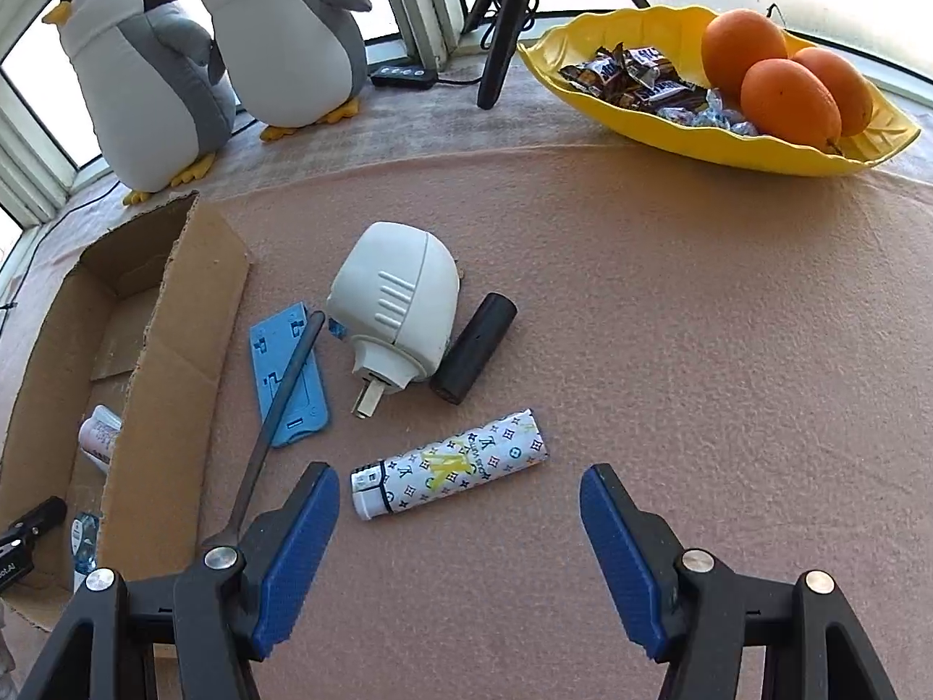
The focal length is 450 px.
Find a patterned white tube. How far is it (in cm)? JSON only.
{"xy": [451, 464], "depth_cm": 17.4}
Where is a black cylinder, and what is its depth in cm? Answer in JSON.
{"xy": [473, 348], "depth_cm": 19.3}
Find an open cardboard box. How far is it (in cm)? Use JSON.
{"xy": [165, 351], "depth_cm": 18.4}
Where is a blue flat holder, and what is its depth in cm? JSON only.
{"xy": [302, 408], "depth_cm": 20.9}
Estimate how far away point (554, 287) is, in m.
0.216
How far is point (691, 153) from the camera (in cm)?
21.0
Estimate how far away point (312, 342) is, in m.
0.224
